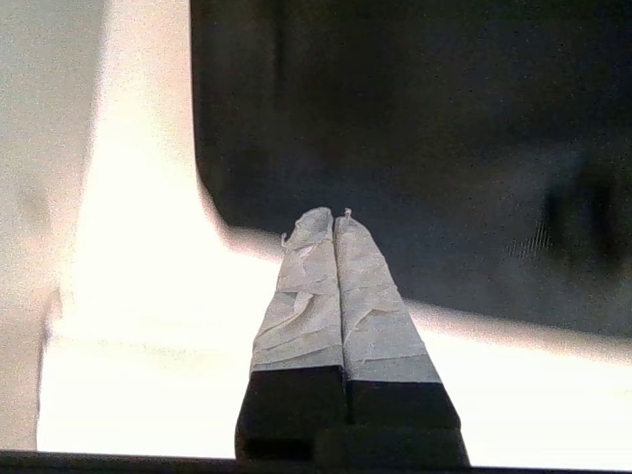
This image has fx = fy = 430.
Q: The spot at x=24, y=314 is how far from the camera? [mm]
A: 196 mm
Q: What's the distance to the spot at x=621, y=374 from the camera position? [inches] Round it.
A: 10 in
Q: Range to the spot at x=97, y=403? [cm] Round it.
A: 25 cm
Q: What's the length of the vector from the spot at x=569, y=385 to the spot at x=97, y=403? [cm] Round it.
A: 29 cm
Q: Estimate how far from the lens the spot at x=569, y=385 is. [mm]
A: 265 mm
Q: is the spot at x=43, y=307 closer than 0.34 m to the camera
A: yep
